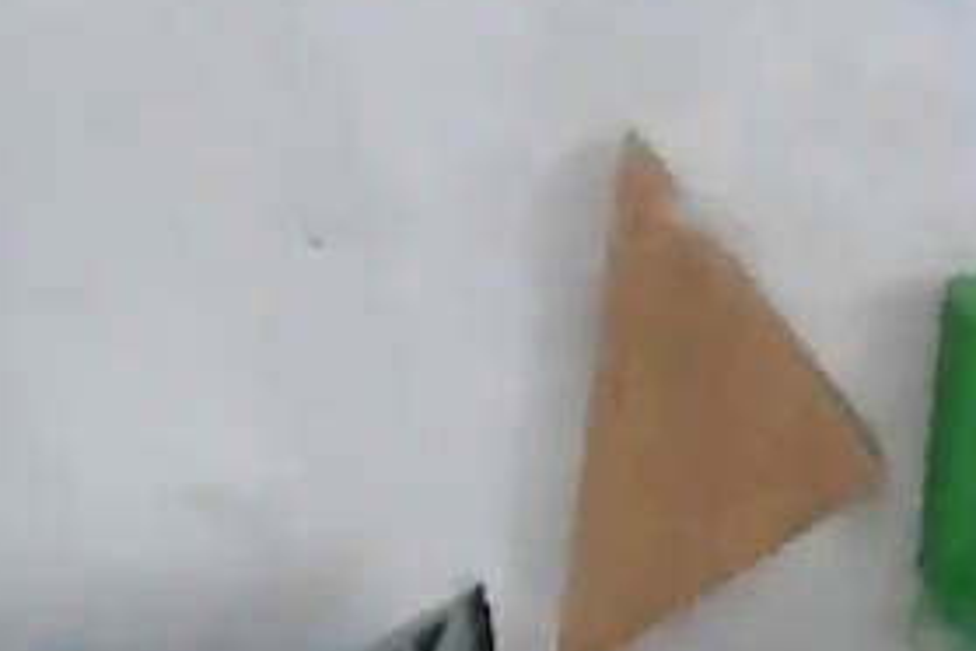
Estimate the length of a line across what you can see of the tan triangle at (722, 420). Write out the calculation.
Actual size ≈ 2.3 cm
Edge pixels: (592, 405), (873, 439)
Size in the image = √((873 − 592)² + (439 − 405)²) = 283 px
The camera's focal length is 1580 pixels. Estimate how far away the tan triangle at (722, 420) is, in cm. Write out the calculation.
Distance = focal length × actual size / size in the image = 1580 × 2.3 / 283 = 12.8 cm
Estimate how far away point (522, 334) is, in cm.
13.3
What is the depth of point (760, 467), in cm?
13.1
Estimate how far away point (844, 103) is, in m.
0.124
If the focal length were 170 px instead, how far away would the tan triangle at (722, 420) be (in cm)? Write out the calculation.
Distance = focal length × actual size / size in the image = 170 × 2.3 / 283 = 1.4 cm
